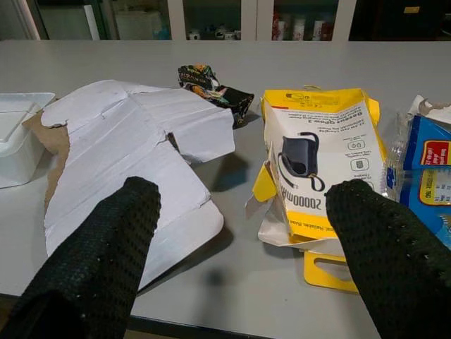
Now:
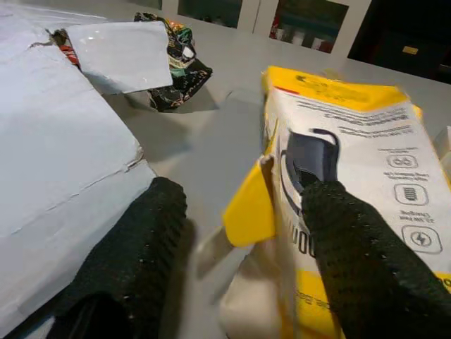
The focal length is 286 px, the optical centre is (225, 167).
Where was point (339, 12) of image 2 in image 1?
out of view
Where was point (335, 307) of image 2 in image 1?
on the gripper
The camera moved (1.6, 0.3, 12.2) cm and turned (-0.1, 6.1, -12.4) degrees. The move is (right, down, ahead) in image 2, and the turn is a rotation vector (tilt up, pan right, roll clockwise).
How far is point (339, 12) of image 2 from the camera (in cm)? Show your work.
Same point in image 1: out of view, so can't triangulate
Depth by eye ~ 88.7 cm
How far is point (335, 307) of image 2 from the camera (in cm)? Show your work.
Same point in image 1: it moves with the camera, so can't triangulate
Depth by eye ~ 7.5 cm
